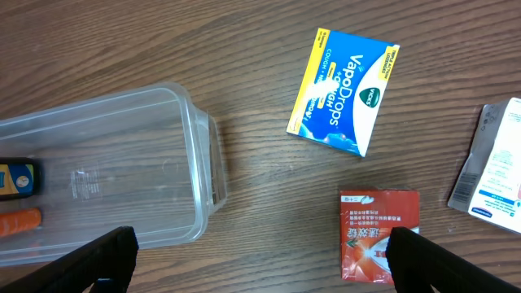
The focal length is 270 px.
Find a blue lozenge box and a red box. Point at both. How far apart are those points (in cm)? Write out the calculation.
Blue lozenge box: at (352, 59), depth ≈ 26.0 cm
Red box: at (375, 210), depth ≈ 24.9 cm
Offset in the image plane ≈ 14.7 cm
Depth offset = 26.0 - 24.9 = 1.1 cm
Distance = √(offset in the image plane² + depth offset²) = √(14.7² + 1.1²) = 14.7 cm
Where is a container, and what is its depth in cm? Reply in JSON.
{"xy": [124, 146], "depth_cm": 33.6}
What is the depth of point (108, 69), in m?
0.346
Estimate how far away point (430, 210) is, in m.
0.267
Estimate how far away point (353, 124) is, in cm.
25.7
